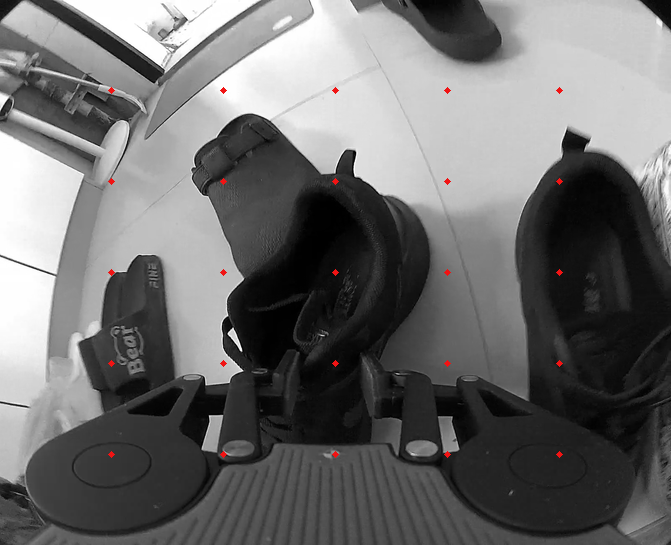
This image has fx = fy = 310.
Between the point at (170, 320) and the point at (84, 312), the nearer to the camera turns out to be the point at (170, 320).
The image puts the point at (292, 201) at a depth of 26.1 centimeters.
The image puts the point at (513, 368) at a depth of 19.6 centimeters.
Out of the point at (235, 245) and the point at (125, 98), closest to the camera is the point at (235, 245).
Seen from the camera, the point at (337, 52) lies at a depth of 38.8 centimeters.
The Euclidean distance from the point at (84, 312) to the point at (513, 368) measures 89.4 centimeters.
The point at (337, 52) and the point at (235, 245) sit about 36.0 centimeters from each other.
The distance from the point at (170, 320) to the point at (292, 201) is 26.7 centimeters.
